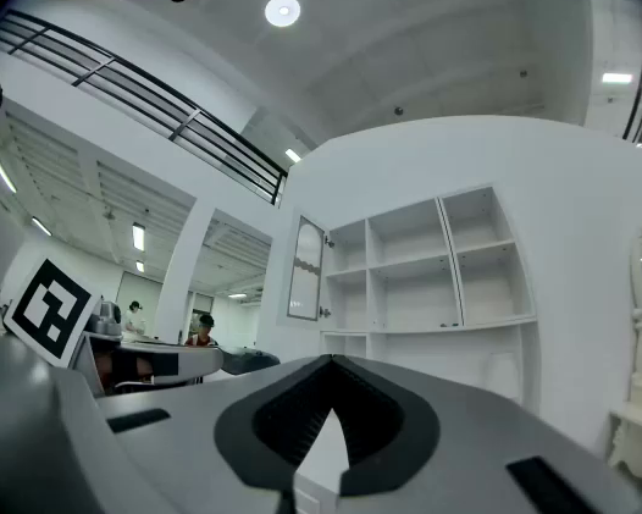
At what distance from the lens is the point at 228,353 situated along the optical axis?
1013 millimetres

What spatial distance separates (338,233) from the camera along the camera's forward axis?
1247 mm

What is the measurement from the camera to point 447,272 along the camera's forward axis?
2.840ft

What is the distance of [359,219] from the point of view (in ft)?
3.591

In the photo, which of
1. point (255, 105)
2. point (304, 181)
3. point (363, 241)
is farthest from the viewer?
point (255, 105)

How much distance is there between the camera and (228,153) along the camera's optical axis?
2.300 meters

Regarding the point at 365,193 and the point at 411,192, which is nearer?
the point at 411,192

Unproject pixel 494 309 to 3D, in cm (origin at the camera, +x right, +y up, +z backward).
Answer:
(82.9, -24.0, -64.9)

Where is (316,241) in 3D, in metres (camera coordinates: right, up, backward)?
(-0.026, 0.096, -1.110)

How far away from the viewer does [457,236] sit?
892mm

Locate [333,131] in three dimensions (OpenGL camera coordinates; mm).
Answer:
(285, 3174, -4200)

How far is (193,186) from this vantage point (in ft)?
5.528

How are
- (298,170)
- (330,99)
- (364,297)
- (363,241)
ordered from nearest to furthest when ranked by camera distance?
(364,297) < (363,241) < (298,170) < (330,99)

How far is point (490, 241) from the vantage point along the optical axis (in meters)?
0.765

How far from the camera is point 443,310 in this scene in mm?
814

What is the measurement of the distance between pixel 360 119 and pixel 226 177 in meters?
3.511

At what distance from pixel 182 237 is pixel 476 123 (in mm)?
2719

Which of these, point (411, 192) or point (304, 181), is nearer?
point (411, 192)

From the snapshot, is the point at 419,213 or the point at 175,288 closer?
the point at 419,213

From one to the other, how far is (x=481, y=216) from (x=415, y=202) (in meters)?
0.419

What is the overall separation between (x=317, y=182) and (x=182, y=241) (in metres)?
1.566

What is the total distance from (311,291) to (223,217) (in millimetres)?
1626

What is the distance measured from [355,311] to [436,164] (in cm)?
122.7
